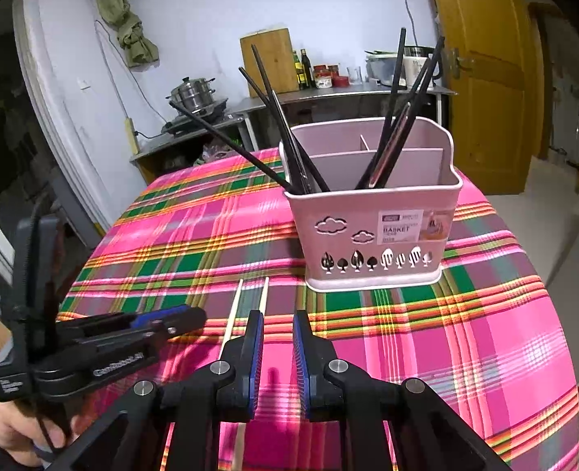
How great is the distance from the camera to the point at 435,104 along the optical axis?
113.0cm

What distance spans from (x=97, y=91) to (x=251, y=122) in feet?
3.08

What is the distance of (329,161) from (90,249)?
2476 mm

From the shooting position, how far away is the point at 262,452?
0.447ft

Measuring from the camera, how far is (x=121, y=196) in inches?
47.05

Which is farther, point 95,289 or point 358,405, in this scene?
point 95,289

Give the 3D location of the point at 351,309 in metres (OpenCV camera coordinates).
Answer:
(0.059, 0.069, 0.224)

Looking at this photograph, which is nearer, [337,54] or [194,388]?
[194,388]

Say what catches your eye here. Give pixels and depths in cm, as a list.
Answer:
- wooden cutting board (267, 58): 126.2 cm
- pink basket (375, 227): 19.6 cm
- steel steamer pot (192, 95): 118.1 cm

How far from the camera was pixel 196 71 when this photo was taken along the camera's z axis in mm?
1347

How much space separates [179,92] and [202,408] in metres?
1.53

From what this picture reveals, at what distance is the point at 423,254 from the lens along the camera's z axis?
8.20 inches

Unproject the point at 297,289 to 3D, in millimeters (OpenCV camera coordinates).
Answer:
(8, 56, 256)

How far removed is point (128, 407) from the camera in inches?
1.95

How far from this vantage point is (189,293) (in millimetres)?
284

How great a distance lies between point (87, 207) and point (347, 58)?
1.82m

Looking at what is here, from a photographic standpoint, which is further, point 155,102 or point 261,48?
point 155,102

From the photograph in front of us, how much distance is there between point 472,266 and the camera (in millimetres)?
222
